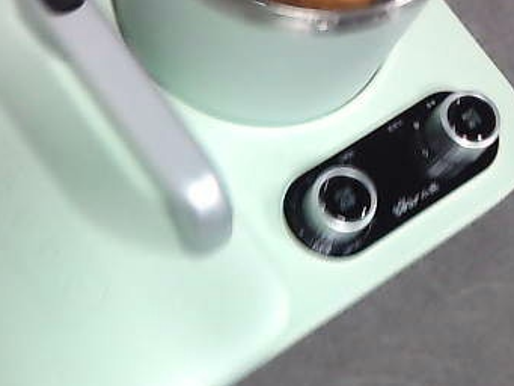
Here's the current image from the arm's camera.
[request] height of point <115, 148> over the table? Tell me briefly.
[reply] Measured up from the table, point <115, 148> is at 9.1 centimeters.
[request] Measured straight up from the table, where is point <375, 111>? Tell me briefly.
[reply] Point <375, 111> is 5.8 centimeters above the table.
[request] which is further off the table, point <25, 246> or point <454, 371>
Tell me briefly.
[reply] The one that's higher is point <25, 246>.
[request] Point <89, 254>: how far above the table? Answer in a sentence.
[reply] Relative to the table, the height of point <89, 254> is 9.0 centimeters.
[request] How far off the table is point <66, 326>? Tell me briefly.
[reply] Point <66, 326> is 8.9 centimeters above the table.
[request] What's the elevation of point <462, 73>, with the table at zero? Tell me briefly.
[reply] Point <462, 73> is 5.8 centimeters above the table.
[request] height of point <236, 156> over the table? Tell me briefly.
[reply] Measured up from the table, point <236, 156> is at 5.7 centimeters.
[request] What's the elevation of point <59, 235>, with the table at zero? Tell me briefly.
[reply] Point <59, 235> is 9.0 centimeters above the table.
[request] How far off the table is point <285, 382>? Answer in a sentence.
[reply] Relative to the table, the height of point <285, 382> is 0.0 centimeters.
